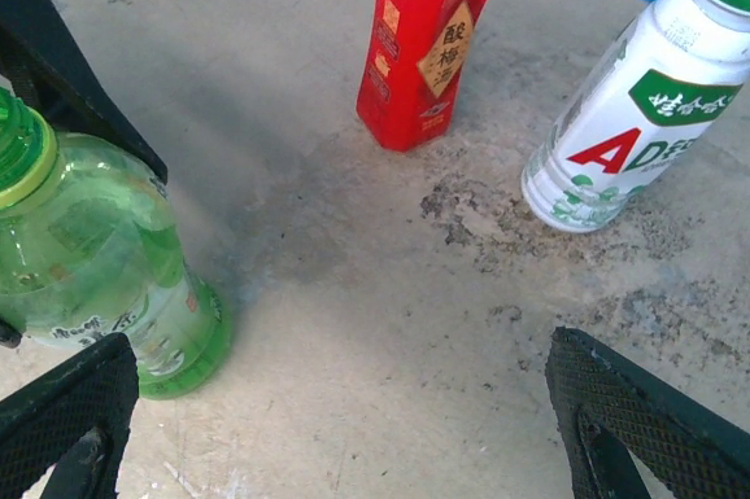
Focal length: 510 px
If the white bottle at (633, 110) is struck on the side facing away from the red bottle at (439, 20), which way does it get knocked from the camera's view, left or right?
left
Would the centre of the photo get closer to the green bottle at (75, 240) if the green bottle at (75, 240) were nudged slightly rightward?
yes
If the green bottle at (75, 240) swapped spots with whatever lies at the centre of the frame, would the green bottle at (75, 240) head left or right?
right
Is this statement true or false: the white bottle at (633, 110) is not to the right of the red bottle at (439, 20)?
false
